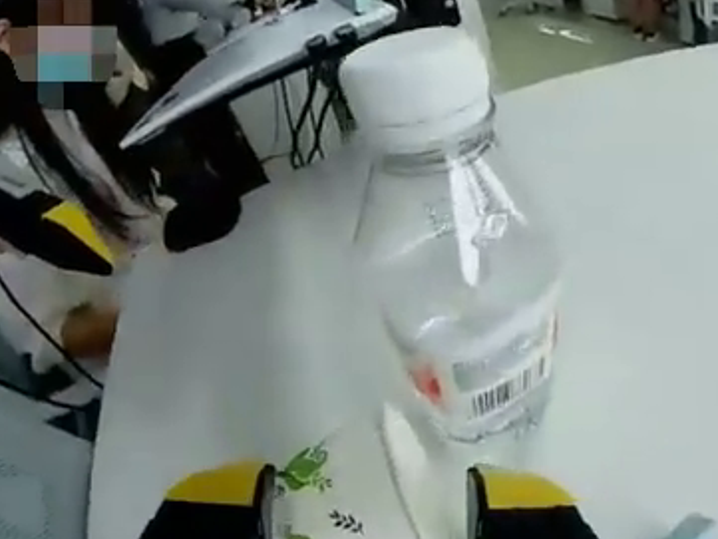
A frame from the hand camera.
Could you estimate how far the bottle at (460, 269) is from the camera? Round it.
It's 10 centimetres away.

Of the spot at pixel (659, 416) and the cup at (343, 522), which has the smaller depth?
It looks like the cup at (343, 522) is nearer.

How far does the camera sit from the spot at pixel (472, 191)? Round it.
The spot at pixel (472, 191) sits about 9 centimetres away.

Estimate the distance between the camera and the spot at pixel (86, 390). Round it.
Roughly 57 centimetres.

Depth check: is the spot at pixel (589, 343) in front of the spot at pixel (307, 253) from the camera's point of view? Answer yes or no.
yes

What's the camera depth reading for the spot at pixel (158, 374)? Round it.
Around 30 centimetres.

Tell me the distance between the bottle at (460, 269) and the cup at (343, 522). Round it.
Around 9 centimetres.

